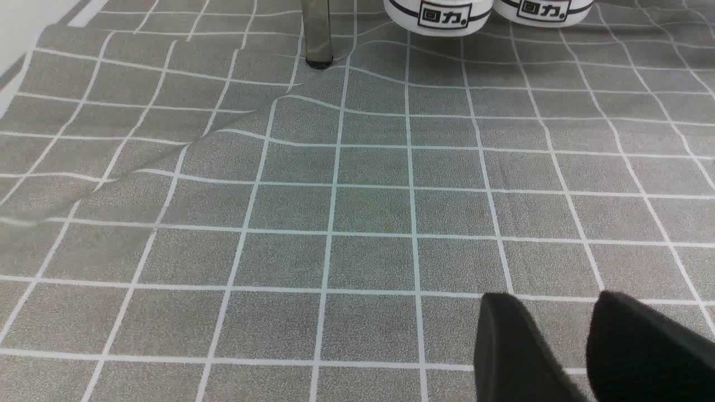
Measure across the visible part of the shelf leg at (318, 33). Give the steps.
True size ≈ 2.3 cm
Edge pixels: (303, 35), (330, 33)
Size in the image = sqrt((330 - 303)^2 + (35 - 33)^2) = 27 px
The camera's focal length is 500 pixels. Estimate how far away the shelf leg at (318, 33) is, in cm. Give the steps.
Distance = focal length * true size / size in the image = 500 * 2.3 / 27 = 42.6 cm
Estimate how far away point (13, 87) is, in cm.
39.7
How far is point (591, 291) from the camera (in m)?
0.267
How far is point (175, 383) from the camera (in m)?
0.230
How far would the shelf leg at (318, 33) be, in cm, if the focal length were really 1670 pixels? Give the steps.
Distance = focal length * true size / size in the image = 1670 * 2.3 / 27 = 142.3 cm
